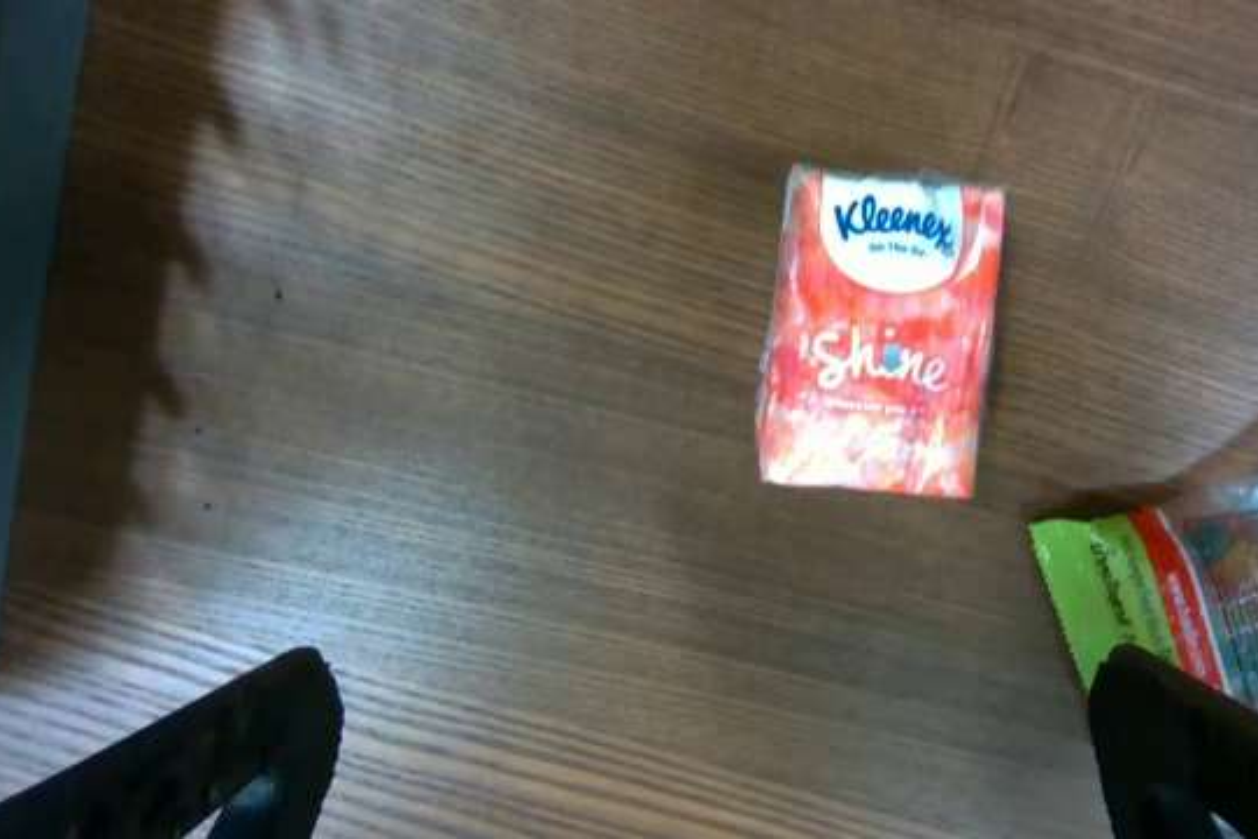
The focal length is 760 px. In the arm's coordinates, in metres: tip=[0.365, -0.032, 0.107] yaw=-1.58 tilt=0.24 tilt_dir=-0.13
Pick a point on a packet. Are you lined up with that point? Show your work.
Packet: at (874, 362)
Going straight down, the gripper lands at: (703, 448)
Offset right in the picture ~ 0.040 m
Offset up in the picture ~ 0.029 m
Picture right, in the arm's axes = (cos(yaw), sin(yaw)) = (cos(-1.58), sin(-1.58)) = (-0.009, -1.000)
Picture up, in the arm's axes = (-sin(yaw), cos(yaw)) = (1.000, -0.009)
Move = offset right * picture right + offset up * picture up = 0.040 * (-0.009, -1.000) + 0.029 * (1.000, -0.009) = (0.029, -0.040) m
Target = tip + move = (0.365, -0.032) + (0.029, -0.040) = (0.394, -0.072) m
Distance to move = sqrt(0.029**2 + (-0.040)**2) = 0.049 m
Lined up (within 0.02 m)? 0.049 >= 0.02, so no
